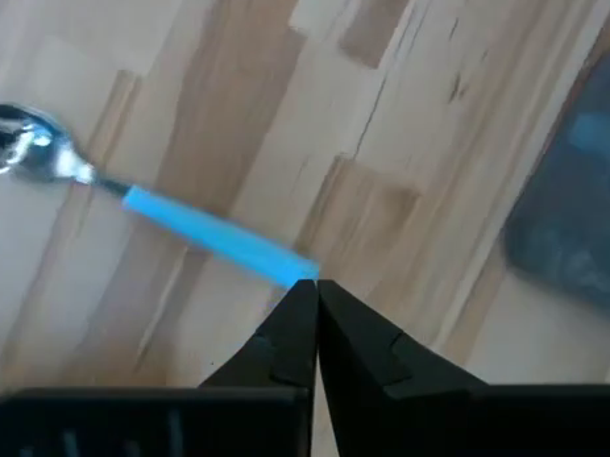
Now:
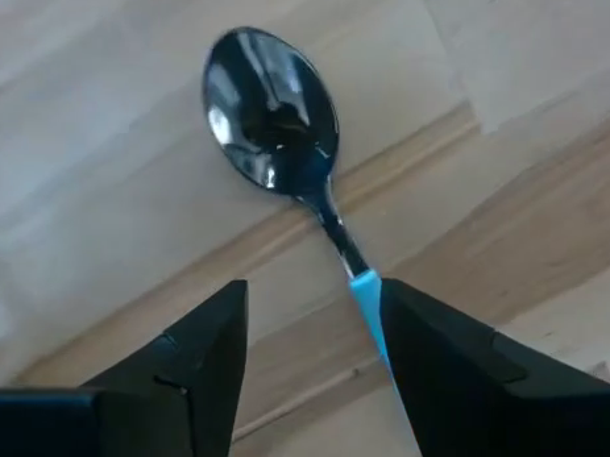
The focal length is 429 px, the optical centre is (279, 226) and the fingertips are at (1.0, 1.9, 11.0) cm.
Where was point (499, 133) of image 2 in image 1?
[154, 68]
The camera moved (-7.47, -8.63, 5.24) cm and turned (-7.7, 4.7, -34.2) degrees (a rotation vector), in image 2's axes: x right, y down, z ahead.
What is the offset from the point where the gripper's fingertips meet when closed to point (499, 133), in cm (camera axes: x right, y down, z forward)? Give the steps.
In image 1: (154, 68)
Lens distortion: small
With the camera's turn undone = (154, 68) rotated by (7.7, -4.7, 34.2) degrees = (246, -61)
Shift in x = 246 - 499 = -253 px
Pixels from centre = 246 - 279 = -33 px
Depth = (focal length * move right - pixels from centre * move ahead) / shift = (429 * (-7.47) - (-33) * 5.24) / (-253) = (-3204.63 - (-172.92)) / (-253) = -3031.71 / (-253) = 12.0 cm
Right of the camera = (x - centre x) * depth / focal length = (499 - 279) * 12.0 / 429 = 6.2 cm
Down from the camera = (y - centre y) * depth / focal length = (133 - 226) * 12.0 / 429 = -2.6 cm
From the fingertips = (right, down, depth) - fingertips = (6.2, -2.6, 12.0) - (1.0, 1.9, 11.0) = (5.2, -4.5, 1.0) cm
Between the fingers? no
